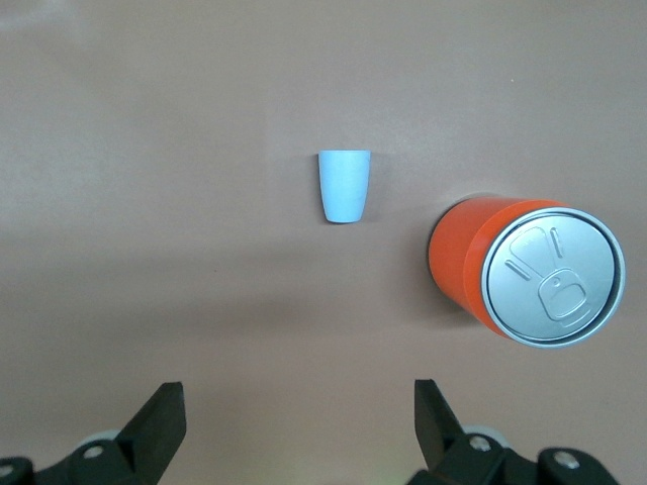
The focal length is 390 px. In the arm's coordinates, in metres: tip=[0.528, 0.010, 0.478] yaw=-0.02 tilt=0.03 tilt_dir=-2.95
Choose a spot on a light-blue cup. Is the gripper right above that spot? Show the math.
Light-blue cup: pixel (345, 169)
Where the gripper would land: (324, 244)
Error right in the picture ≈ 0.032 m
Error up in the picture ≈ 0.118 m
Picture right, in the arm's axes = (cos(yaw), sin(yaw)) = (cos(-0.02), sin(-0.02)) = (1.000, -0.020)
Picture up, in the arm's axes = (-sin(yaw), cos(yaw)) = (0.020, 1.000)
Move = error right * picture right + error up * picture up = 0.032 * (1.000, -0.020) + 0.118 * (0.020, 1.000) = (0.034, 0.117) m
Goal = tip + move = (0.528, 0.010) + (0.034, 0.117) = (0.562, 0.127) m
Distance to move = sqrt(0.034^2 + 0.117^2) = 0.122 m
Lined up (within 0.02 m)? 0.122 >= 0.02, so no
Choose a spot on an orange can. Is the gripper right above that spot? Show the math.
Orange can: pixel (533, 267)
Where the gripper would land: (324, 244)
Error right in the picture ≈ 0.241 m
Error up in the picture ≈ -0.002 m
Picture right, in the arm's axes = (cos(yaw), sin(yaw)) = (cos(-0.02), sin(-0.02)) = (1.000, -0.020)
Picture up, in the arm's axes = (-sin(yaw), cos(yaw)) = (0.020, 1.000)
Move = error right * picture right + error up * picture up = 0.241 * (1.000, -0.020) + (-0.002) * (0.020, 1.000) = (0.241, -0.007) m
Goal = tip + move = (0.528, 0.010) + (0.241, -0.007) = (0.769, 0.003) m
Distance to move = sqrt(0.241^2 + (-0.007)^2) = 0.241 m
Lined up (within 0.02 m)? 0.241 >= 0.02, so no
